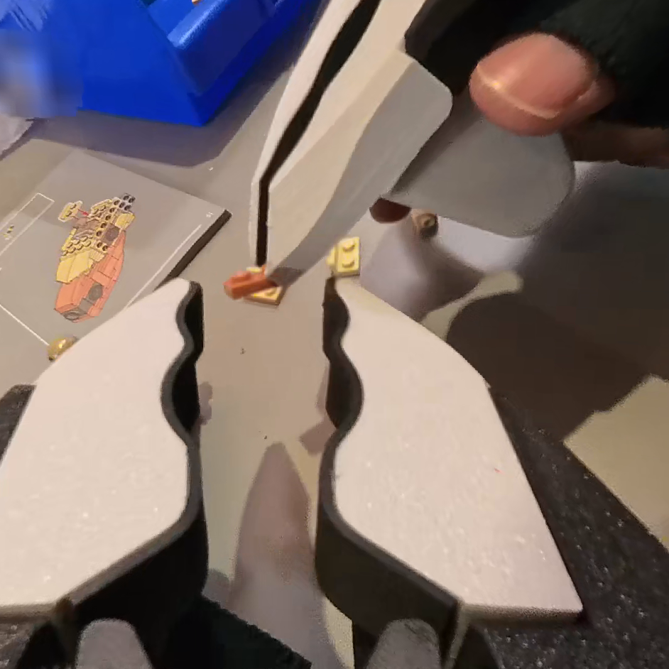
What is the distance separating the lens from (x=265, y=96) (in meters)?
0.29

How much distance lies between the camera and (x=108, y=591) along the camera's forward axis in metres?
0.06

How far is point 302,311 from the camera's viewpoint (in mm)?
215

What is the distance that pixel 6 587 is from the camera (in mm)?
59

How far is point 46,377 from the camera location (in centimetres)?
8.9

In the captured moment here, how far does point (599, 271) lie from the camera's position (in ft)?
0.64

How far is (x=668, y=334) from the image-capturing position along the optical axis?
7.07 inches

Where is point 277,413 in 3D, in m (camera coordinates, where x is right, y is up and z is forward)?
(-0.022, -0.027, 0.194)

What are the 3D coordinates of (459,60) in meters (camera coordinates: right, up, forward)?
(0.021, 0.049, 0.107)

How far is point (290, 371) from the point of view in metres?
0.20

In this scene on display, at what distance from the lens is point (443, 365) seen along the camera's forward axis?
0.10m

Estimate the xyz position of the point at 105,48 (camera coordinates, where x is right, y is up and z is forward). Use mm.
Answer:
(-113, 138, 264)
